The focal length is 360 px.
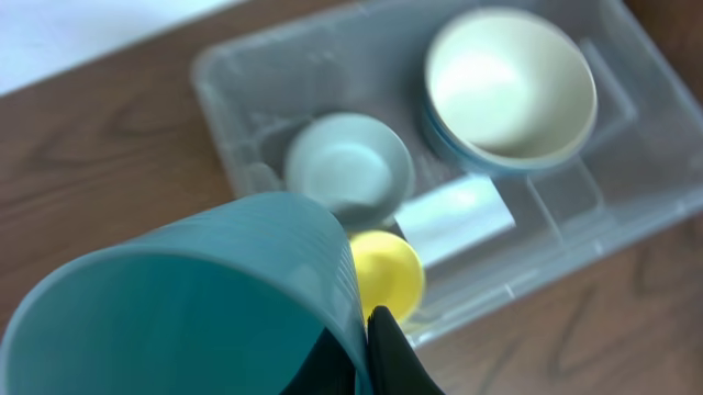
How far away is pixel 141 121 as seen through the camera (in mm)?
425

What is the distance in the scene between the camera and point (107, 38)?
16.40 inches

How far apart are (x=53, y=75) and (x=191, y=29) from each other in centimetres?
17.4

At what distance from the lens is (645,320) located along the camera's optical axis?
0.39m

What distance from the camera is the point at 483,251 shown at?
39.2 cm

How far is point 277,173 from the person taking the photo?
1.341 ft

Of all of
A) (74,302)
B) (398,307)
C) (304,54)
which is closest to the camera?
(74,302)

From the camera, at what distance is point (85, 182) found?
1.316ft

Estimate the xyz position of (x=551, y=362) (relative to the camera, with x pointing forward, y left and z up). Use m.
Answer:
(0.370, -0.207, -0.172)

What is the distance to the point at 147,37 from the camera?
0.45 m

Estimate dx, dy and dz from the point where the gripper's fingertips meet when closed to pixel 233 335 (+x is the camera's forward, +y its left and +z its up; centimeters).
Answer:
(5.1, 4.9, -2.3)

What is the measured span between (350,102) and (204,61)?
0.603ft

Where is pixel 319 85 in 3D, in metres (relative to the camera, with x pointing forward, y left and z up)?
(0.387, 0.038, 0.123)

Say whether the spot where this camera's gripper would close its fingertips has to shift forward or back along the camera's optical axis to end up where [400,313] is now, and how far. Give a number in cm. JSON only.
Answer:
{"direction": "forward", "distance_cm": 19.0}

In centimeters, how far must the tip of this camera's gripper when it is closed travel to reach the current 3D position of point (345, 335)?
2.3

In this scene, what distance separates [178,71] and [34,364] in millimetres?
435

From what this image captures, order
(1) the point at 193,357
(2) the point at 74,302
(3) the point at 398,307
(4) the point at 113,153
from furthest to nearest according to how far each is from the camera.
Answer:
(4) the point at 113,153, (3) the point at 398,307, (1) the point at 193,357, (2) the point at 74,302

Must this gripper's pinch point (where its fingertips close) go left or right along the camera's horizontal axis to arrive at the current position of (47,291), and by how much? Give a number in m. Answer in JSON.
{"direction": "left", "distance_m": 0.070}

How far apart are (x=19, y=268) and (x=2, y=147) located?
14.5 cm

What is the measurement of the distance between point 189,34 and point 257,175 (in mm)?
279

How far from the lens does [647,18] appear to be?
0.50 m

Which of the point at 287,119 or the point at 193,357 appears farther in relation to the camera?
the point at 287,119

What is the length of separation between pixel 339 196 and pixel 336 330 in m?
0.31

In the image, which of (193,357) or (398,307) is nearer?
(193,357)

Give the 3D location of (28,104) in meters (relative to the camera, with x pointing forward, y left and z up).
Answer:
(0.422, 0.389, 0.112)

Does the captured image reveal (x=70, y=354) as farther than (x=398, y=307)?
No

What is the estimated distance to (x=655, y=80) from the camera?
0.32 meters
